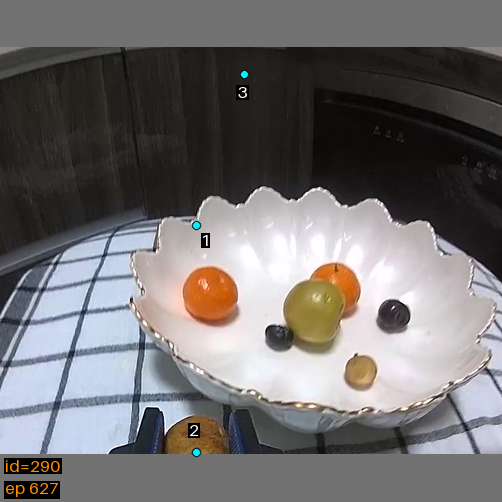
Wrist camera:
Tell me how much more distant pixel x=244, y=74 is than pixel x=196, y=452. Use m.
0.569m
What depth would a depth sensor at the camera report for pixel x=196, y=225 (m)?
0.335m
